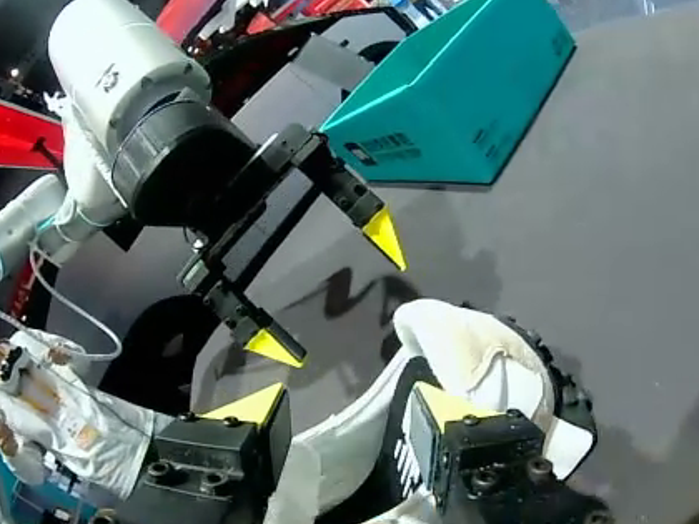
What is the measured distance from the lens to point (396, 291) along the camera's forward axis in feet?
1.237

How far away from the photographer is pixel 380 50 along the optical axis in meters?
2.506

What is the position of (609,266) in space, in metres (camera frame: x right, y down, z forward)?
(0.174, 0.003, 0.190)

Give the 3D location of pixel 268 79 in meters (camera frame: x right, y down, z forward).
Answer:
(-0.613, -1.388, 2.377)

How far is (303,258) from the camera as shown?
2.275 feet

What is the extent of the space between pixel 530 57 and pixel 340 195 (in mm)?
339

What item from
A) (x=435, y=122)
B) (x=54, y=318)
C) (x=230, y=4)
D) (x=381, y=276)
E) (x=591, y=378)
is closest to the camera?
(x=591, y=378)

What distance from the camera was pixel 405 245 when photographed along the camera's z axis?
42.4cm

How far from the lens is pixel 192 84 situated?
21.4cm

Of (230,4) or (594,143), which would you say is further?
(230,4)

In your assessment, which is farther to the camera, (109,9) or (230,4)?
(230,4)

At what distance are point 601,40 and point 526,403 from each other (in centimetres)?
50.2

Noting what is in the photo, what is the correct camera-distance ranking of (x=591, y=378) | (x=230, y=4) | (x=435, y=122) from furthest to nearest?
(x=230, y=4) > (x=435, y=122) > (x=591, y=378)

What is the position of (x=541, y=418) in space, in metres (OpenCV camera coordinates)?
(0.085, 0.070, 0.129)

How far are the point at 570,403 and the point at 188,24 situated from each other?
24.322 feet

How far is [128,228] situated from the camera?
2.210 meters

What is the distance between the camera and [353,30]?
2.428 metres

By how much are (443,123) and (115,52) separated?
30.1cm

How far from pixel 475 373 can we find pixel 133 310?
269.7 centimetres

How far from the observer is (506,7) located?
314 mm

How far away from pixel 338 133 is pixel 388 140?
0.427 ft

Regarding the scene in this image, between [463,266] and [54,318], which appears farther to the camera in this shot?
[54,318]

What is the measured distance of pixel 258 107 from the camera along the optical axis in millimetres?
2325
